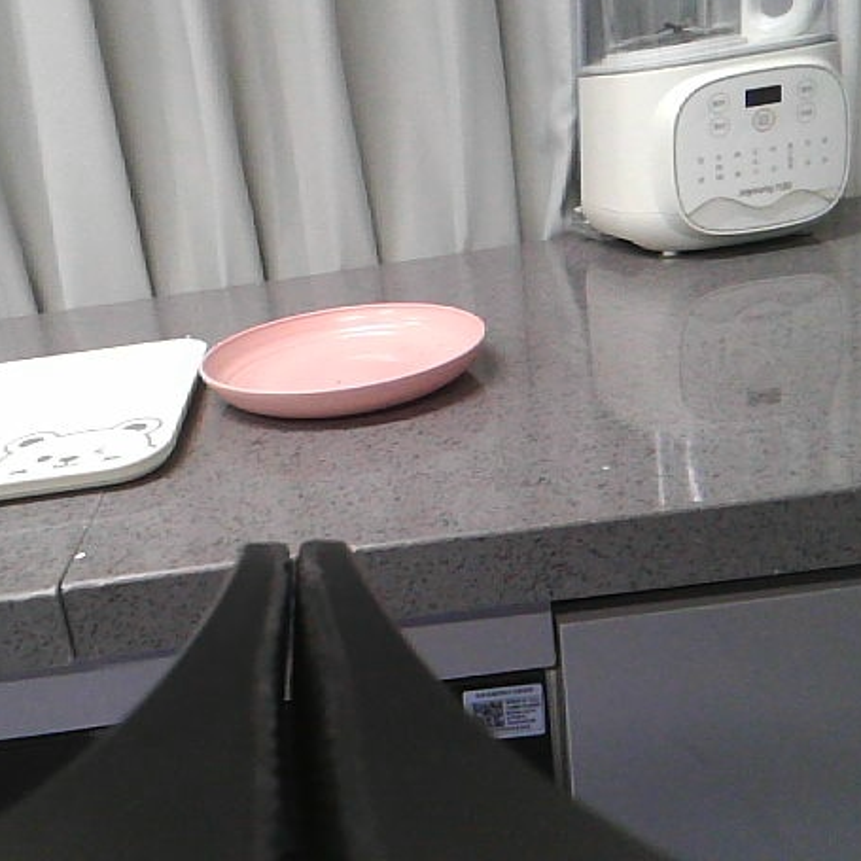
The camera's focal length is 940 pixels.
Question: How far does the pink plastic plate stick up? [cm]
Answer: 2.9 cm

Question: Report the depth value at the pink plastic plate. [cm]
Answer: 69.2 cm

